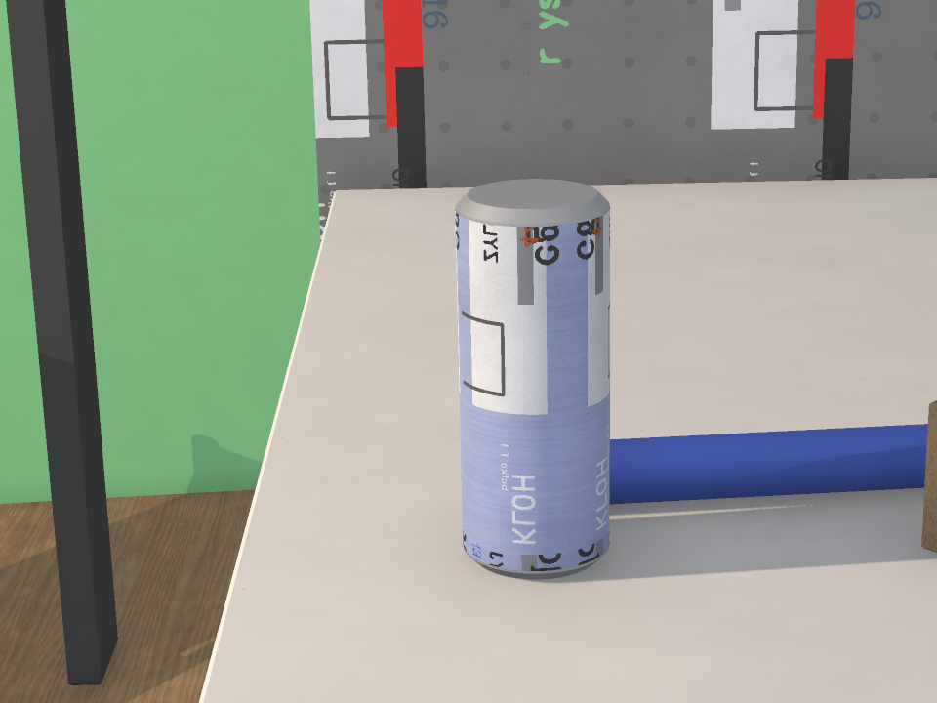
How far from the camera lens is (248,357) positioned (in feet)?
10.66

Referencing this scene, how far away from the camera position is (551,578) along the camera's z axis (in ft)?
2.30

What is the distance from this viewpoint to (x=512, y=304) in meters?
0.67

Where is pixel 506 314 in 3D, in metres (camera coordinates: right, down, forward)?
(0.013, -0.012, 0.669)

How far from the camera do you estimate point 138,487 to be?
10.824 feet

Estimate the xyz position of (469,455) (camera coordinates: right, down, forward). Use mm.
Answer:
(1, 36, 697)

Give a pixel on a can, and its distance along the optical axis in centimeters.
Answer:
(534, 376), 67.3 centimeters

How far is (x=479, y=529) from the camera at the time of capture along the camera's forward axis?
701 millimetres

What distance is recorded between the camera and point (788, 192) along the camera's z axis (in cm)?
124.9

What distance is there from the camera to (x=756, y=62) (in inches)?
49.47

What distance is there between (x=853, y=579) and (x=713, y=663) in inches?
3.30

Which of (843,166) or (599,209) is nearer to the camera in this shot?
(599,209)

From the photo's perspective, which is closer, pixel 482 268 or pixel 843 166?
pixel 482 268

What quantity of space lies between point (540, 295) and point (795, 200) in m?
0.60

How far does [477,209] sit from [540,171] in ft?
2.02

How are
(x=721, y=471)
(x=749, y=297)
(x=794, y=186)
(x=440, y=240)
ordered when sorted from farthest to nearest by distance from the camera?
(x=794, y=186)
(x=440, y=240)
(x=749, y=297)
(x=721, y=471)

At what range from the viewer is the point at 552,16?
124.7 cm

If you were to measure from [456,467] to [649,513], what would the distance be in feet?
0.30
